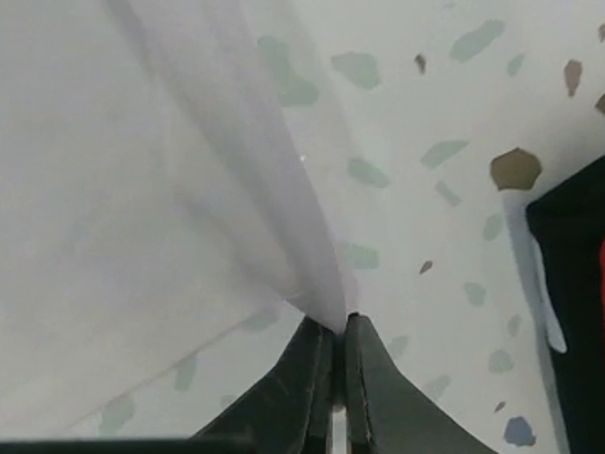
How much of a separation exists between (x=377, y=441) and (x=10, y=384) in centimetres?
14.7

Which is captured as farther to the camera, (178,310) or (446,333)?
(446,333)

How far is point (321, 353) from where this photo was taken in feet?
0.384

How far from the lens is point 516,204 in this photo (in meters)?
0.213

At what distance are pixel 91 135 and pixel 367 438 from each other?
4.79 inches

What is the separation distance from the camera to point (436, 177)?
0.663ft

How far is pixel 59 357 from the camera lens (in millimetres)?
192

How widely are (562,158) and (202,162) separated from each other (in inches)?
4.53

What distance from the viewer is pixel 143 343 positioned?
0.649 feet

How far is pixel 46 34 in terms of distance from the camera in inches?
6.36

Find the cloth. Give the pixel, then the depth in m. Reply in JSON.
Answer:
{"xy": [46, 142], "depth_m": 0.170}

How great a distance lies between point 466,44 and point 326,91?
0.043m

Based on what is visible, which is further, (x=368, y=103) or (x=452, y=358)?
(x=452, y=358)

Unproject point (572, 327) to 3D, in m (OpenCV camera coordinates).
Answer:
(0.089, 0.033, 0.211)

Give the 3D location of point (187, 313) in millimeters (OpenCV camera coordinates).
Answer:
(-34, 26, 198)

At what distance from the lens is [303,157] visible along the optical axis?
18.9 cm

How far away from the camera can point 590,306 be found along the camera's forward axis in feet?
0.660

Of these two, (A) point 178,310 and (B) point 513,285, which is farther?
(B) point 513,285
